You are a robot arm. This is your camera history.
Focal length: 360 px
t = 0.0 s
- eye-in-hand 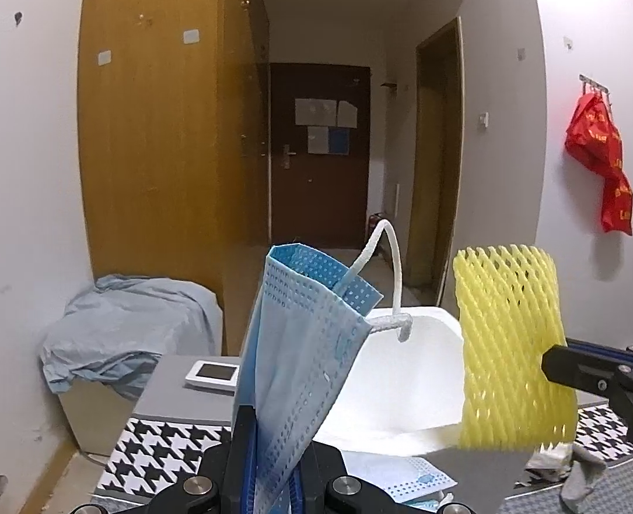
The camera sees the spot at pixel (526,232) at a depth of 1.3 m.
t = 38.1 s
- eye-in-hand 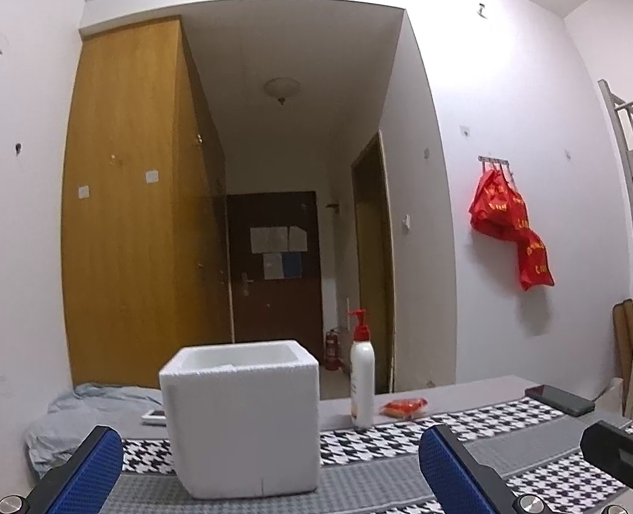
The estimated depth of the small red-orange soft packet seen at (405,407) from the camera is 0.6 m.
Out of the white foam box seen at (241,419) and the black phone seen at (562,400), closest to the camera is the white foam box.
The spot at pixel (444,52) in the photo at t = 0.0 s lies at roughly 2.1 m from the camera.
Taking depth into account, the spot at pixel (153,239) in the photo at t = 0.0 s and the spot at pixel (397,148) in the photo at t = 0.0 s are 2.5 m apart.
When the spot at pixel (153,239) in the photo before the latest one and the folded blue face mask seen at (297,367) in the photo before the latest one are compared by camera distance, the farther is the spot at pixel (153,239) in the photo before the latest one.
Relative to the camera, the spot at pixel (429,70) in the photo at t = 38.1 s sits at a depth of 1.6 m.
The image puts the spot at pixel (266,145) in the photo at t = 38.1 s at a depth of 4.0 m.
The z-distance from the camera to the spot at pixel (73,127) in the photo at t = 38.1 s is 1.5 m.
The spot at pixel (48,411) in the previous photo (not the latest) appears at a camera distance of 0.9 m.
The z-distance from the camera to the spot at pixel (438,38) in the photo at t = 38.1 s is 1.7 m.
